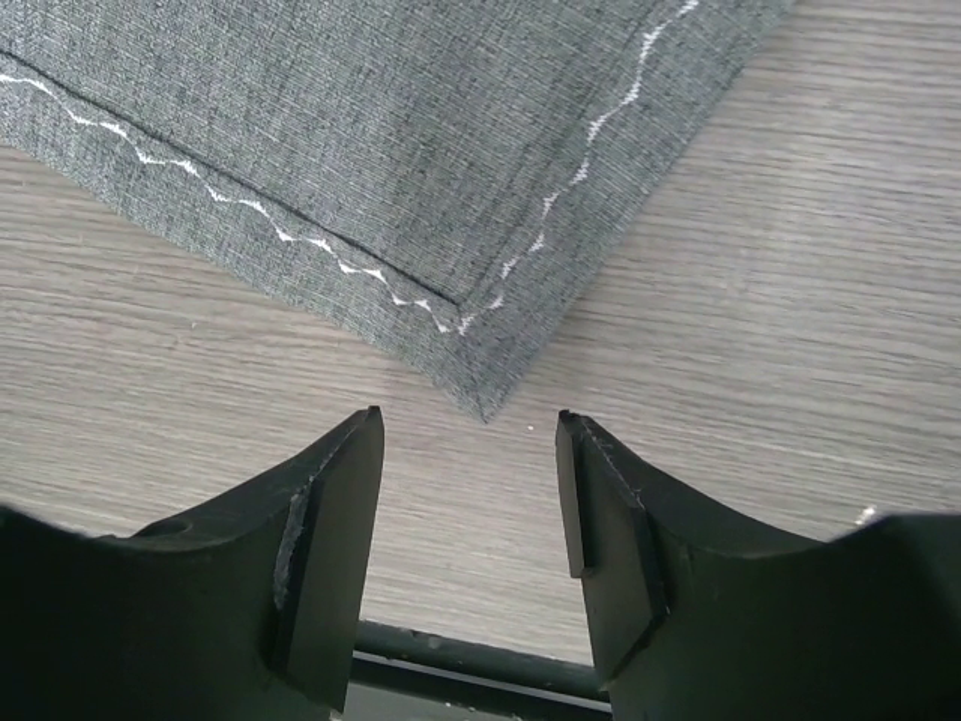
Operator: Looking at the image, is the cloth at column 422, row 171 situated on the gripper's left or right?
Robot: Left
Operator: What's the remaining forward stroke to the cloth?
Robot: 0.06 m
